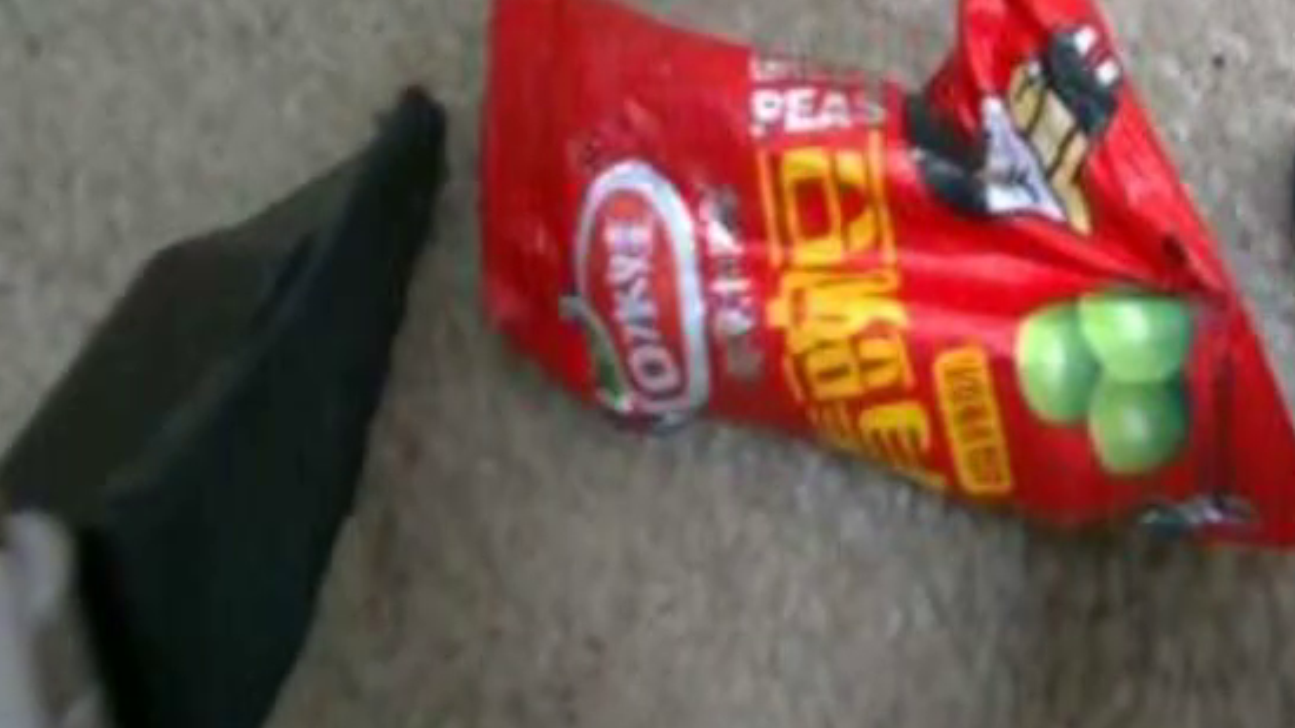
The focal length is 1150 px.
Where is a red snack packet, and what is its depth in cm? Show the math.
Pixel: (881, 321)
Opposite edges: (513, 341), (1194, 209)
Apparent span = sqrt((1194 - 513)^2 + (341 - 209)^2) = 694 px
Physical span ≈ 6.4 cm
Distance from the camera = focal length * physical span / apparent span = 1150 * 6.4 / 694 = 10.6 cm
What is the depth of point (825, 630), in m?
0.113
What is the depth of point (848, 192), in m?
0.104
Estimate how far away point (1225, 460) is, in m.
0.100
